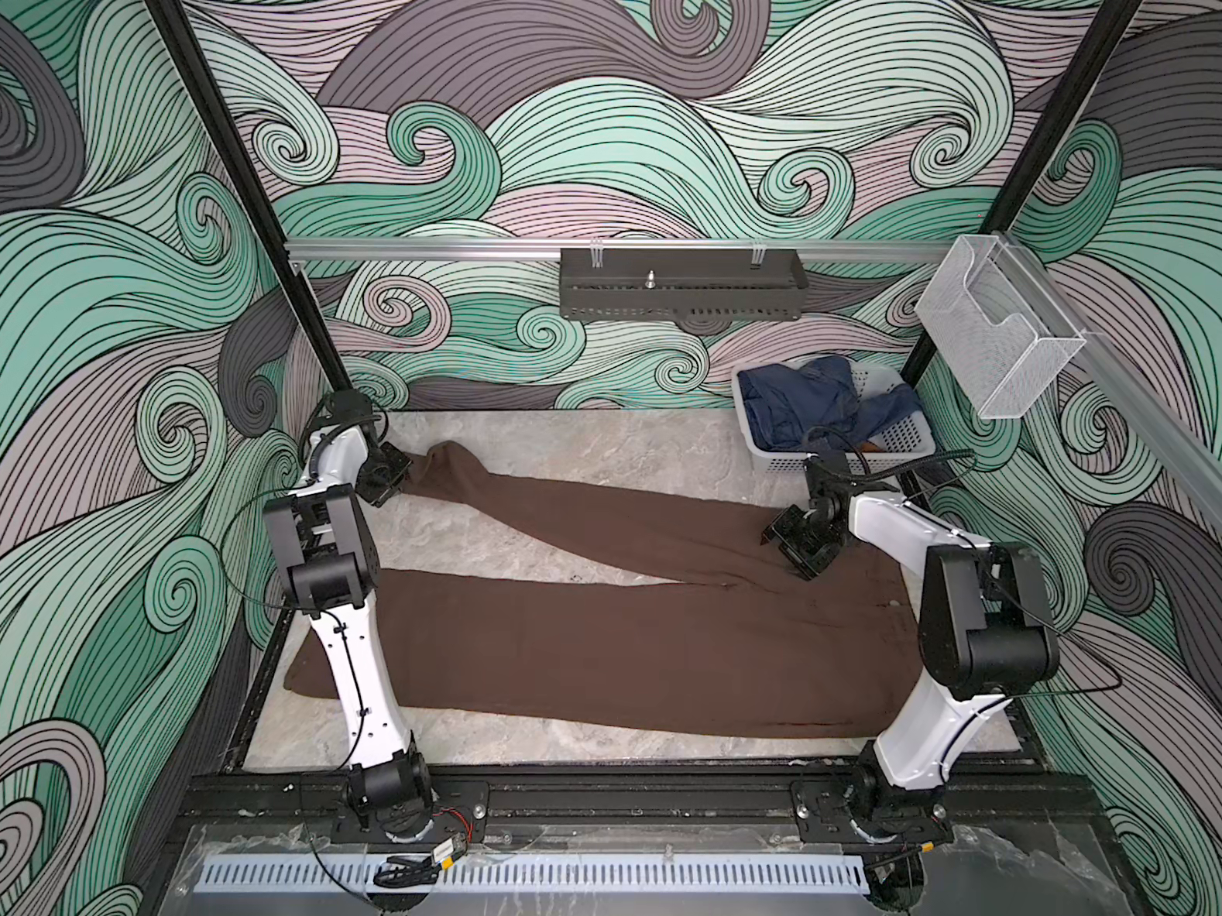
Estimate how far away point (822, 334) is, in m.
1.14
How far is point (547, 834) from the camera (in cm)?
73.4
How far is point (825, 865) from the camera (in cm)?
71.5
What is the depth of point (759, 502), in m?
1.10
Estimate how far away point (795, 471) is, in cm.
110.5
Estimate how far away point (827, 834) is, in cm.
72.9
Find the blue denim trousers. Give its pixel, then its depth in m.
(812, 404), 1.148 m
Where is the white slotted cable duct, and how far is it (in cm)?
(311, 871), 70.4 cm
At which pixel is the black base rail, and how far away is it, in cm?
(883, 797), 64.9 cm
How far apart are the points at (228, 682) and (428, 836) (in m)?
0.40
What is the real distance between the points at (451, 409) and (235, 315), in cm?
46.7
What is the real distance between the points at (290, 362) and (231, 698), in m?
0.57
